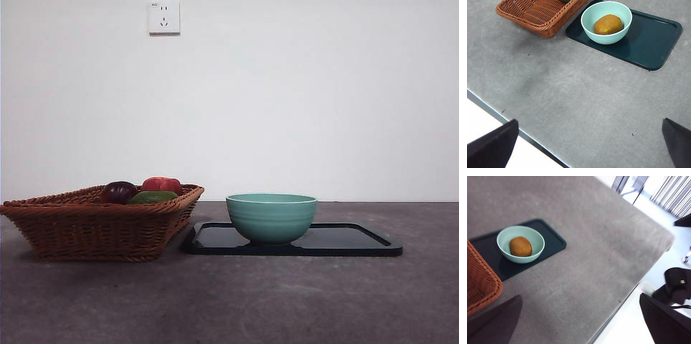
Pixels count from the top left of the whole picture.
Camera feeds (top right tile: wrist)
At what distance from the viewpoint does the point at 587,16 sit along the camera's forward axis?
48.0cm

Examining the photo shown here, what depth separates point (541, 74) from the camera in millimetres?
470

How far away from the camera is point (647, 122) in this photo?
367mm

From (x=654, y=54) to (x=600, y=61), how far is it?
123mm

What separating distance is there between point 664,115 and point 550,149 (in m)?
0.22

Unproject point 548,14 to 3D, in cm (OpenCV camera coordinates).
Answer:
(-8.8, -19.9, 56.6)

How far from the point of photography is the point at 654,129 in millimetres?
357

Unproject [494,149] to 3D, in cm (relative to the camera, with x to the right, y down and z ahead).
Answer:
(-4.2, 3.2, 10.1)

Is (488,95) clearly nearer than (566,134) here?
No

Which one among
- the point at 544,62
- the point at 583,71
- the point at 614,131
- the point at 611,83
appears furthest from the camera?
the point at 544,62

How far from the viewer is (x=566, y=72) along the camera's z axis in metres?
0.46

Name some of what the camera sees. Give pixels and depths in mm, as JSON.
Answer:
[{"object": "dark rectangular plate", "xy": [651, 39], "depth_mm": 465}, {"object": "teal bowl", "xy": [600, 35], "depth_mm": 435}, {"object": "brown wicker basket", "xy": [534, 7], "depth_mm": 596}, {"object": "tan fruit", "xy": [608, 24], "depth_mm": 455}]

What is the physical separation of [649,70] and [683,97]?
88mm

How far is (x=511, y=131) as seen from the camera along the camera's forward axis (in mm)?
117

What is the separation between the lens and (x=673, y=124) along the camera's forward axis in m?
0.11

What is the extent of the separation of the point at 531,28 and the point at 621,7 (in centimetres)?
22.4

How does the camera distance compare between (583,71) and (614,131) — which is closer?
(614,131)

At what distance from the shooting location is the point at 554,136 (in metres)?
0.38
